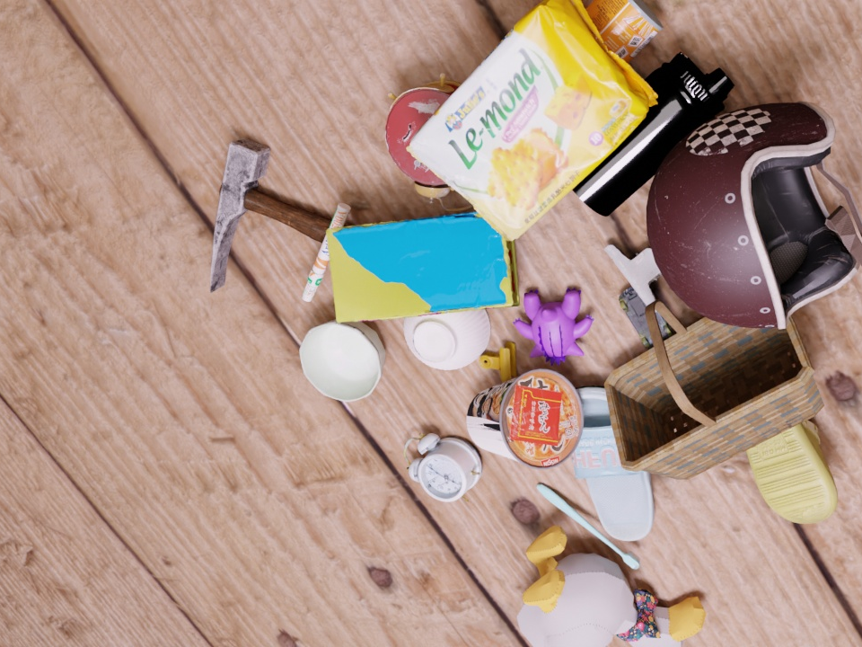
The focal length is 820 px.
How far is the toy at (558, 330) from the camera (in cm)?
105.0
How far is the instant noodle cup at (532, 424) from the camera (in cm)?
106.3
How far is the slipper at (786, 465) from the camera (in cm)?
103.5
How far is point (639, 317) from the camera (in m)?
1.018
